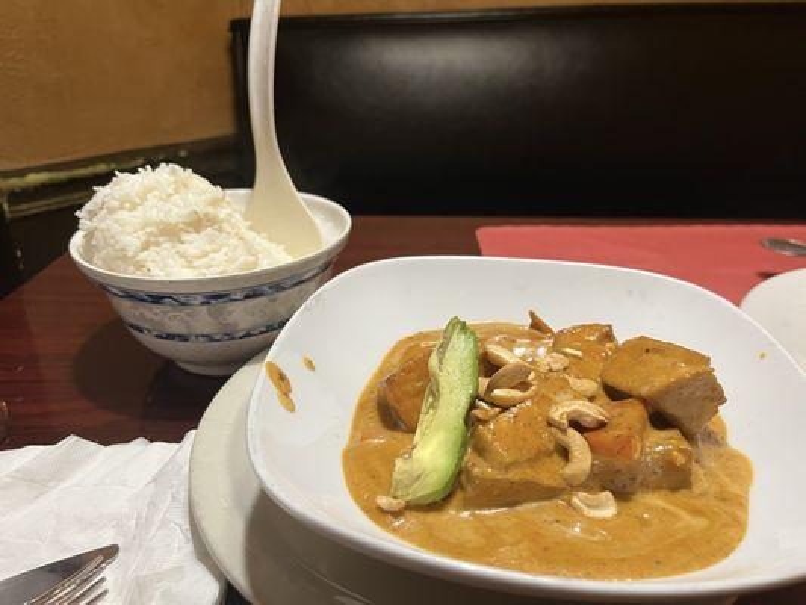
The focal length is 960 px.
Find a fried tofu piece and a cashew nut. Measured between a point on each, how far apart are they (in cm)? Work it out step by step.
Fried tofu piece: pixel (667, 381), depth ≈ 35.8 cm
Cashew nut: pixel (576, 415), depth ≈ 35.5 cm
Gap across the image ≈ 3.6 cm
Depth gap = 35.8 - 35.5 = 0.3 cm
Total distance = √(gap across the image² + depth gap²) = √(3.6² + 0.3²) = 3.6 cm
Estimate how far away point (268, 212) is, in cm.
49.7
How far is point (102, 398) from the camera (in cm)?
43.3
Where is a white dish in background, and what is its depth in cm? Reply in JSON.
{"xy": [221, 301], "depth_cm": 40.9}
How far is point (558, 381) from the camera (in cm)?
37.9
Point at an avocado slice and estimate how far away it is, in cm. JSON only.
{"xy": [440, 419], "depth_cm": 35.3}
